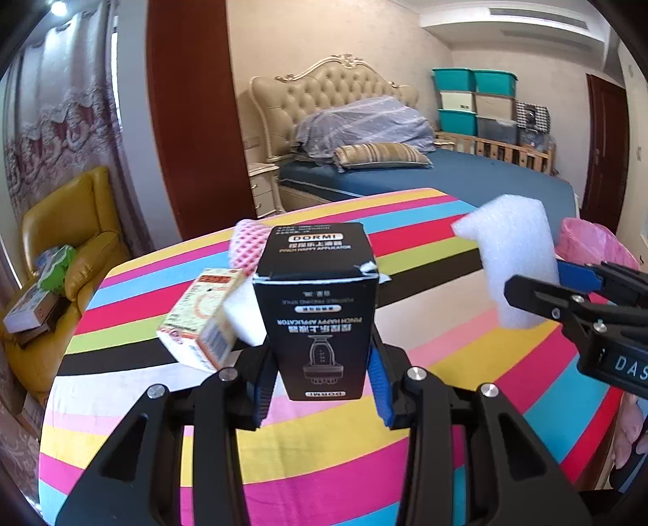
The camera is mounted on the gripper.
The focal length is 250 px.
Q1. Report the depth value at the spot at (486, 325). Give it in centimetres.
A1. approximately 20.4 centimetres

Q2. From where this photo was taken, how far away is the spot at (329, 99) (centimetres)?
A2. approximately 183.0 centimetres

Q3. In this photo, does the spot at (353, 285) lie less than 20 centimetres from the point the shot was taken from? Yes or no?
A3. yes

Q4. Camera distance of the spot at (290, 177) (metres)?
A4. approximately 1.750 metres

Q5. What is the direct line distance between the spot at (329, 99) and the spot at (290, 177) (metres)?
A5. approximately 0.849 metres

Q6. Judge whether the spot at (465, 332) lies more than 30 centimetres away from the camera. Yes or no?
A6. no

